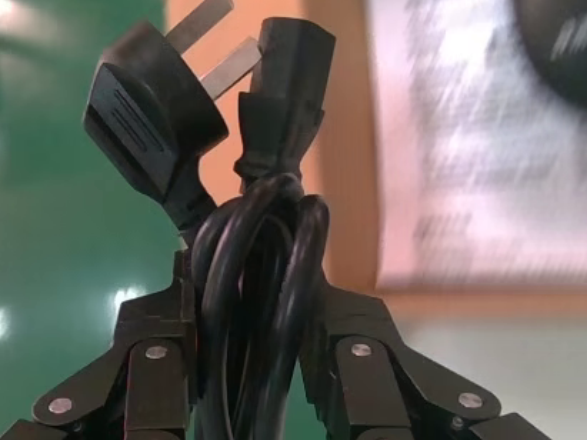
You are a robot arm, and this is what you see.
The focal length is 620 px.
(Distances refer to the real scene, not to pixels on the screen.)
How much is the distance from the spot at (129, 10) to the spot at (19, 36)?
0.45 metres.
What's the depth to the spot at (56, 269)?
1.74 metres.
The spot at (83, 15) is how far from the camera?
1.69 metres.
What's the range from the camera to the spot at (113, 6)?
1.64 metres.
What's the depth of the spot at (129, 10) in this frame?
1.61 metres.
